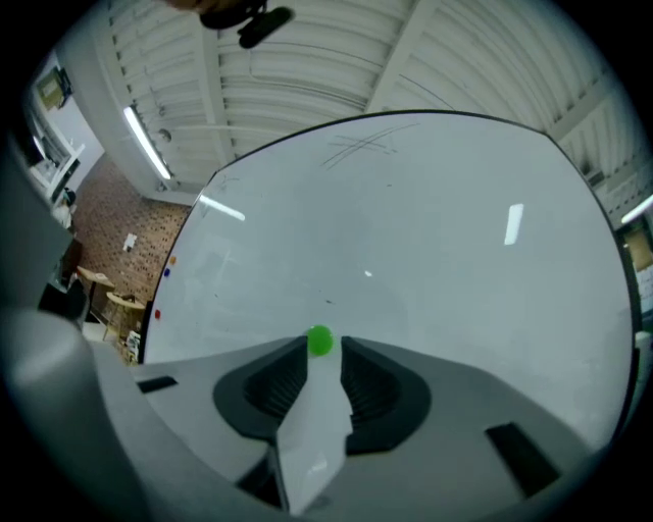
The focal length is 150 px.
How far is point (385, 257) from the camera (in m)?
0.16
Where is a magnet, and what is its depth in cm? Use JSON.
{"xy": [320, 340], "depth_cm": 13.9}
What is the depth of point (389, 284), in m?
0.15
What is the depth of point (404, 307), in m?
0.13
